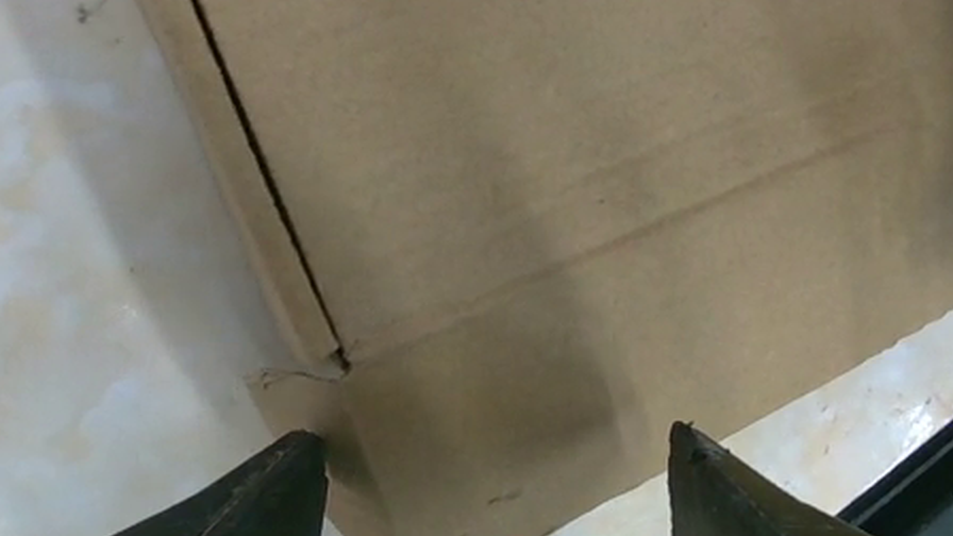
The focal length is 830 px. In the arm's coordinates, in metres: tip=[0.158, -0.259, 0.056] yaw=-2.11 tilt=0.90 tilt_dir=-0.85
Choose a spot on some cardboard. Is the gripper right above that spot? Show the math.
Cardboard: pixel (607, 135)
Going straight down, the gripper lands at: (492, 450)
Offset right in the picture ≈ 0.018 m
Offset up in the picture ≈ 0.055 m
Picture right, in the arm's axes = (cos(yaw), sin(yaw)) = (cos(-2.11), sin(-2.11)) = (-0.513, -0.858)
Picture up, in the arm's axes = (-sin(yaw), cos(yaw)) = (0.858, -0.513)
Move = offset right · picture right + offset up · picture up = 0.018 · (-0.513, -0.858) + 0.055 · (0.858, -0.513) = (0.038, -0.044) m
Target = tip + move = (0.158, -0.259) + (0.038, -0.044) = (0.196, -0.303) m
Distance to move = √(0.038² + (-0.044)²) = 0.058 m
Lined up (within 0.02 m)? 0.058 ≥ 0.02, so no
